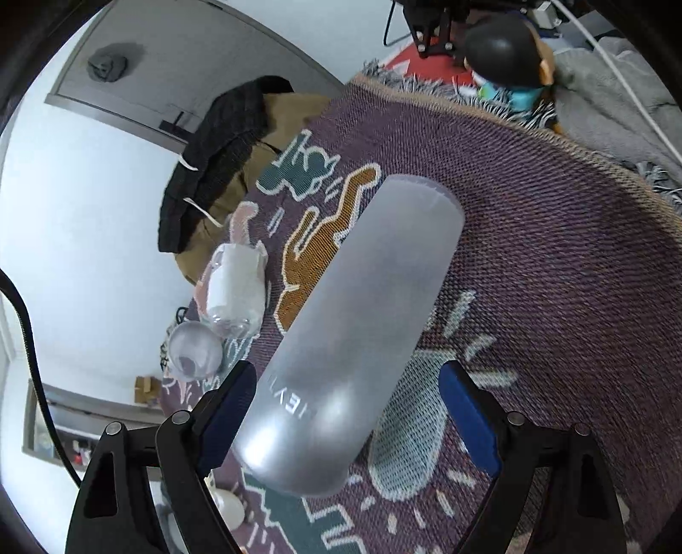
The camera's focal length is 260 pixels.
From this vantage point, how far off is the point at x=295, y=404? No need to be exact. 12 centimeters.
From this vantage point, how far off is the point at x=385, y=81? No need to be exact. 25 centimeters.
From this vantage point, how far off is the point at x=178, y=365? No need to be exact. 30 centimeters.
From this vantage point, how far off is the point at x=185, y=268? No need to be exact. 58 centimeters.
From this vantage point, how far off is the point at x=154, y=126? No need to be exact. 93 centimeters.
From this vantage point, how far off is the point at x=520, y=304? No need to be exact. 12 centimeters.
